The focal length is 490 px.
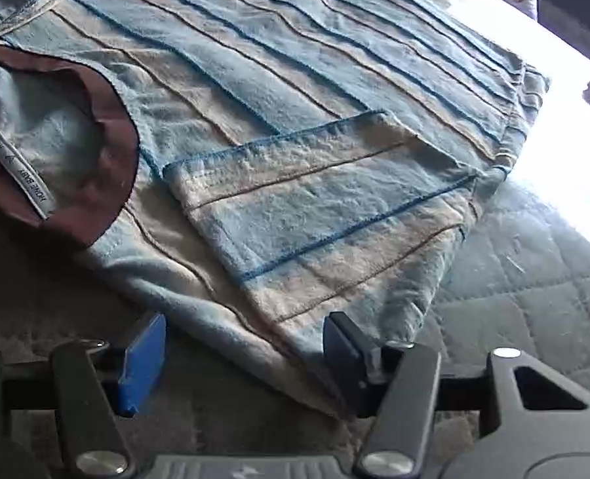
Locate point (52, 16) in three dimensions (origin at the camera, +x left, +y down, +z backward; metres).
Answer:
(0.150, -0.140, -0.255)

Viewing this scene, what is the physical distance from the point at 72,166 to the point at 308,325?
120 mm

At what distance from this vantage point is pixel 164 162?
213 millimetres

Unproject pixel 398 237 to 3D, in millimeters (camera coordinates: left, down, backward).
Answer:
(-47, -1, -220)

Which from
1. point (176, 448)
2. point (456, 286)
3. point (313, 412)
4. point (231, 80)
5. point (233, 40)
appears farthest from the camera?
point (233, 40)

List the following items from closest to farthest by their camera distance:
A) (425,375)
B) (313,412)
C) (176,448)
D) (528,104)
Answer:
1. (425,375)
2. (176,448)
3. (313,412)
4. (528,104)

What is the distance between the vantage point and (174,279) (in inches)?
6.88

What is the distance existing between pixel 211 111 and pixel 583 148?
0.320 m

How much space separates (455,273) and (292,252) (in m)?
0.086

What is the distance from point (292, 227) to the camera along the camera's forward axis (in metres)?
0.209

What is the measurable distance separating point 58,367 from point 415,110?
0.879 ft

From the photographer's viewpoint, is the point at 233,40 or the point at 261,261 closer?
the point at 261,261

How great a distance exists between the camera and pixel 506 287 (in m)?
0.237

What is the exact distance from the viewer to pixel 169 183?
203 mm

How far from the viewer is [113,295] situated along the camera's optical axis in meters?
0.172

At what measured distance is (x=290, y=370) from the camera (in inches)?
6.64

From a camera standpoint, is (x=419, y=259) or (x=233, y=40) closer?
(x=419, y=259)

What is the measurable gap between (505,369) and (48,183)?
0.182m

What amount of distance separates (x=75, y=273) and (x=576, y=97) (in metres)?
0.482

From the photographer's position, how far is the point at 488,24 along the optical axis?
0.467 meters

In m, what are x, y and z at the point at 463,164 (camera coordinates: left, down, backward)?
(-0.096, -0.041, -0.263)

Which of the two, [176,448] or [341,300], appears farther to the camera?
[341,300]

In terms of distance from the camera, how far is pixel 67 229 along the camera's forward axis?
168 millimetres
